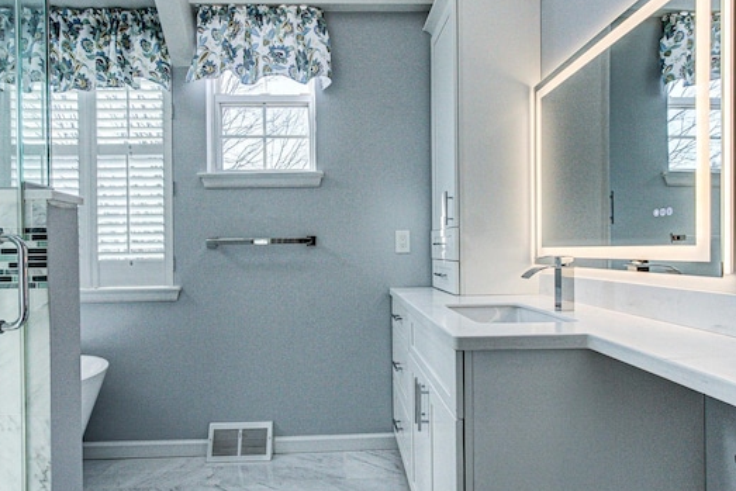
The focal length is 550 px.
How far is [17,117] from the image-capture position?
1.42 metres

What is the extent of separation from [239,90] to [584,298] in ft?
6.34

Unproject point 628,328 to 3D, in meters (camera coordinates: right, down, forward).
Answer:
(0.66, 0.21, 1.40)

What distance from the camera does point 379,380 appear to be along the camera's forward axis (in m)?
2.84

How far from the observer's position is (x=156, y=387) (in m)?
2.78

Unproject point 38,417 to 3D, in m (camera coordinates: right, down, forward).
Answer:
(-0.90, 0.47, 1.49)

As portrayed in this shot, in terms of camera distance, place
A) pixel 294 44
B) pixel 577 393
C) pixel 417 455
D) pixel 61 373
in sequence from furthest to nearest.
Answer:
pixel 294 44 → pixel 417 455 → pixel 61 373 → pixel 577 393

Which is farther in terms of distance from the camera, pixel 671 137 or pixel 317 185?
pixel 317 185

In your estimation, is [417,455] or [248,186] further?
[248,186]

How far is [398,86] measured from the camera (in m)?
2.83

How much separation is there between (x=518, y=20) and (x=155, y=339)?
2280 millimetres

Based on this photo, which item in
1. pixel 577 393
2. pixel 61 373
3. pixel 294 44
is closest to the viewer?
pixel 577 393

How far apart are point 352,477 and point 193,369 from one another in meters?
0.96

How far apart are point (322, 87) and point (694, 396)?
82.8 inches

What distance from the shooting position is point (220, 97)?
2792 millimetres

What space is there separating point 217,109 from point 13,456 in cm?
188

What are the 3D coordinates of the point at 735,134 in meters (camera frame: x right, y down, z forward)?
(0.81, -0.25, 1.23)

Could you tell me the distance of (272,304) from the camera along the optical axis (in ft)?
9.21

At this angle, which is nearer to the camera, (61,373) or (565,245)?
(61,373)

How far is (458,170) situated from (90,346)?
1994 millimetres

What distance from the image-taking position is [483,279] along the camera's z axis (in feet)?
7.80

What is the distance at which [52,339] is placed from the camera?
5.12ft

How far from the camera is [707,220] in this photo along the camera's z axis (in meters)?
1.30
